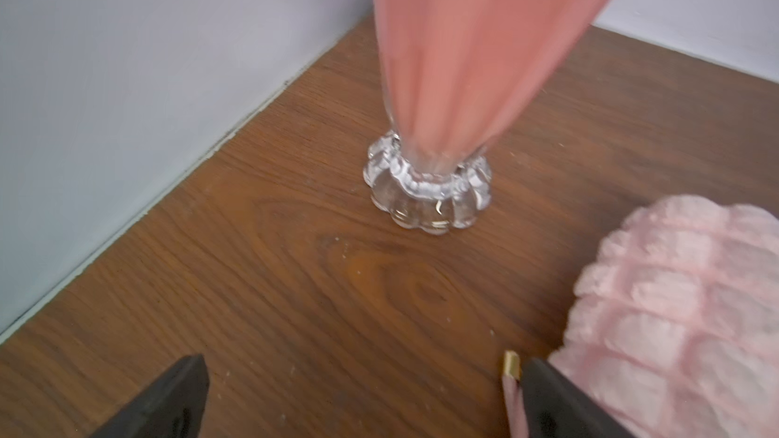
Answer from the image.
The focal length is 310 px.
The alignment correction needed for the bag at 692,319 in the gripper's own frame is 0.14 metres right and 0.02 metres down.
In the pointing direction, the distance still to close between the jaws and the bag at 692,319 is 0.03 metres.
